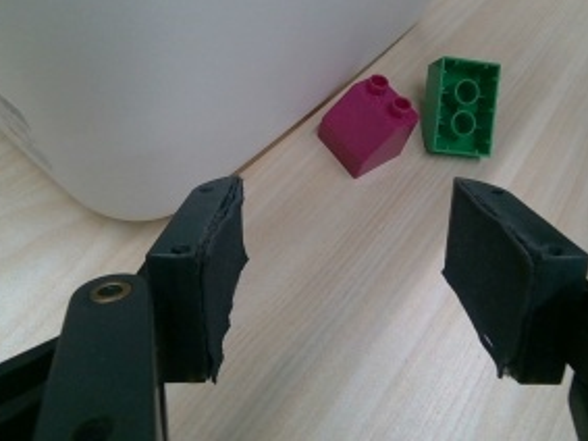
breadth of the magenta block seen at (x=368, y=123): 0.040 meters
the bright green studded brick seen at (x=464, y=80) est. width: 0.035 meters
